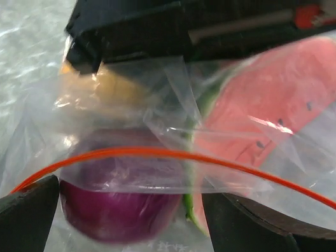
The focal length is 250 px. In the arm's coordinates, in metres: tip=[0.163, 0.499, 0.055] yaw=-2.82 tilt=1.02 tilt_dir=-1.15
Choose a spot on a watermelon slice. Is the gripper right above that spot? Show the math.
Watermelon slice: at (267, 108)
Spot straight below the gripper: (129, 182)
Error right in the picture ≈ 0.091 m
Error up in the picture ≈ 0.053 m
Picture right, in the arm's axes = (cos(yaw), sin(yaw)) = (cos(-2.82), sin(-2.82)) = (-0.949, -0.316)
Picture up, in the arm's axes = (-sin(yaw), cos(yaw)) = (0.316, -0.949)
Move = error right * picture right + error up * picture up = 0.091 * (-0.949, -0.316) + 0.053 * (0.316, -0.949) = (-0.070, -0.079) m
New position = tip + move = (0.163, 0.499) + (-0.070, -0.079) = (0.093, 0.420) m
Distance to move = sqrt((-0.070)^2 + (-0.079)^2) = 0.106 m
Lined up (within 0.02 m)? 0.106 >= 0.02, so no
